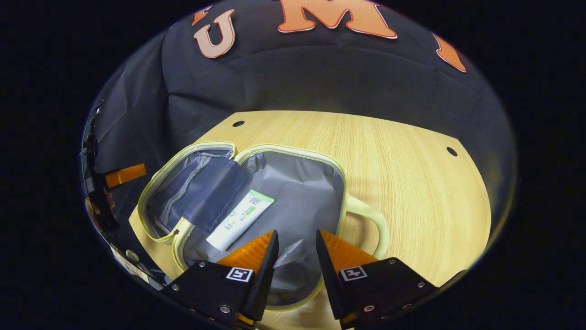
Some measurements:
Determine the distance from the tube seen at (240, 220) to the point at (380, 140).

42.2 cm.

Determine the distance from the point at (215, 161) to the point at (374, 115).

54.2 cm.

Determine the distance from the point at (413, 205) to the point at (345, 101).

42.3 cm.

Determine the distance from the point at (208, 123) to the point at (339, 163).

79.2 cm.

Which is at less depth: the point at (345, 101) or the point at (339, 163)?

The point at (339, 163).

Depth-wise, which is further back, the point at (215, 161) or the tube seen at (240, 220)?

The point at (215, 161).

